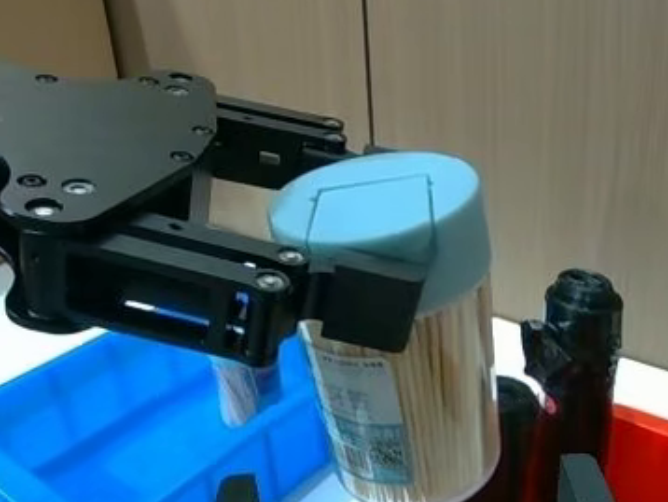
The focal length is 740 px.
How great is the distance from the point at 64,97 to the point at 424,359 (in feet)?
0.335

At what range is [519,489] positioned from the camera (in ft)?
0.954

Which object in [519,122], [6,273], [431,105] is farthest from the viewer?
[6,273]

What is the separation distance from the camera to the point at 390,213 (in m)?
0.150

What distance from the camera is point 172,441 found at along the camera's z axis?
53.6cm

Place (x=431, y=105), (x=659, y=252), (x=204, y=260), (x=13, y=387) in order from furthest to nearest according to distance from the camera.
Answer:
1. (x=431, y=105)
2. (x=659, y=252)
3. (x=13, y=387)
4. (x=204, y=260)

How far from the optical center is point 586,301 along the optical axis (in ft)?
1.185

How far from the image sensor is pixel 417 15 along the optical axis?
605mm

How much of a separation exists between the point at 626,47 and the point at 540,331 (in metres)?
0.241

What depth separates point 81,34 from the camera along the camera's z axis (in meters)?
0.861

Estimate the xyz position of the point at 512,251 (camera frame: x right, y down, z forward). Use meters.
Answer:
(0.153, 0.000, 0.620)

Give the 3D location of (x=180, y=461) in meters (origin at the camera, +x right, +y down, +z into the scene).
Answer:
(-0.105, 0.146, 0.514)

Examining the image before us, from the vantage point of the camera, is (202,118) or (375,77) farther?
(375,77)

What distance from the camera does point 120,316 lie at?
136 mm

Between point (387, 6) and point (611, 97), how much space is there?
211 millimetres

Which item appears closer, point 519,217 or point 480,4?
point 480,4

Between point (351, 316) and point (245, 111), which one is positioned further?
point (245, 111)

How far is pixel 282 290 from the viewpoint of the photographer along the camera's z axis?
131 mm

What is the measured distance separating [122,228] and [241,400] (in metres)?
0.395

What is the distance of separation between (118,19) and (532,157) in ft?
1.780

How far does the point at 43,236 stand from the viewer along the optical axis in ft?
0.426

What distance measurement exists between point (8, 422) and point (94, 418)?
0.064 metres

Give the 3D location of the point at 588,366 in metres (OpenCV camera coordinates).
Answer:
(0.130, 0.059, 0.365)
